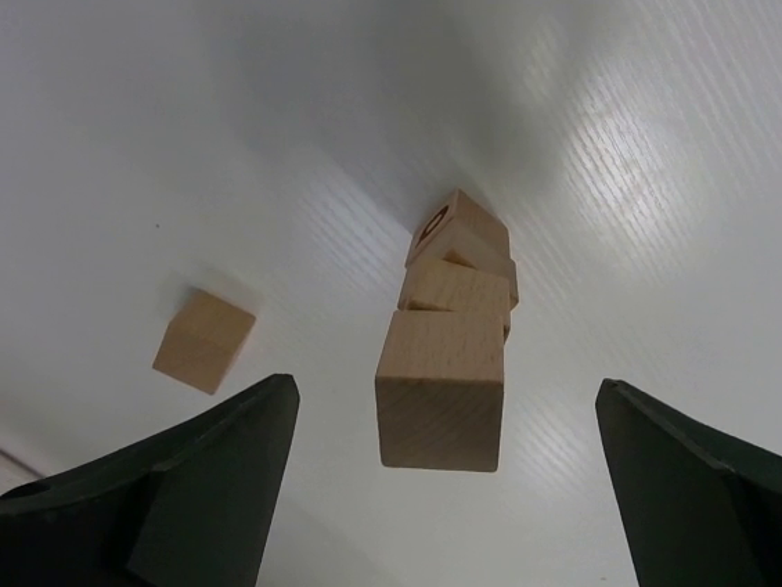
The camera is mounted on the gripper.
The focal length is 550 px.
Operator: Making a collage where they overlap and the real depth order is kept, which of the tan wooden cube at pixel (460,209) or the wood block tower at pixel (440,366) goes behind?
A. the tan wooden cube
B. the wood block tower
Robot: A.
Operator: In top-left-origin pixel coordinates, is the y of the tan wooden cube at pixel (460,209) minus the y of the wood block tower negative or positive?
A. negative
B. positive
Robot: A.
